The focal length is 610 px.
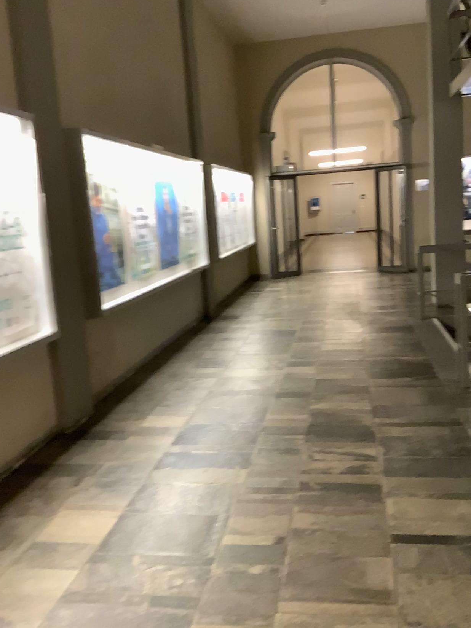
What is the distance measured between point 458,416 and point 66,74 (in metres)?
3.71

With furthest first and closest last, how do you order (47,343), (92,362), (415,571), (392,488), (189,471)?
(92,362) → (47,343) → (189,471) → (392,488) → (415,571)

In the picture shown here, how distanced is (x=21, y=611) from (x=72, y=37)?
3.87 m

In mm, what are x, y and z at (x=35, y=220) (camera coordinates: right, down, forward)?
(-1345, -631, 4090)

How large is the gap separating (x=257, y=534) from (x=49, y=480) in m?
1.48

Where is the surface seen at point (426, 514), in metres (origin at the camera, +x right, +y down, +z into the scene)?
(0.92, 0.96, 2.96)

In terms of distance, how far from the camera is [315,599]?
239 centimetres

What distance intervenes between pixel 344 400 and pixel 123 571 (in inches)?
95.9

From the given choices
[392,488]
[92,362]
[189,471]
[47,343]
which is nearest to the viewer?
[392,488]

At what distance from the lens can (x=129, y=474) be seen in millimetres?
3676

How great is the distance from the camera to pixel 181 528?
9.85 ft

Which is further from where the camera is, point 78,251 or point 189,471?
point 78,251

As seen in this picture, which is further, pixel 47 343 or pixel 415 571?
pixel 47 343

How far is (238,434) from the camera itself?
418 cm

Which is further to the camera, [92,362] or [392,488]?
[92,362]

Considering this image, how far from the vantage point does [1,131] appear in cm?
368

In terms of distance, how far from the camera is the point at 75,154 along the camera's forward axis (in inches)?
177

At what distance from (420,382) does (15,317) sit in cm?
308

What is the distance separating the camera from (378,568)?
2559mm

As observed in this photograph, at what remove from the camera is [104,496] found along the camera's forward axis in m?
3.40

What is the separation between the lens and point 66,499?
341 centimetres

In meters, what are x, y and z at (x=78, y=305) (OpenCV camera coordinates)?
(-1.16, -0.06, 4.52)

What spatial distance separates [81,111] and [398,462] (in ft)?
11.1
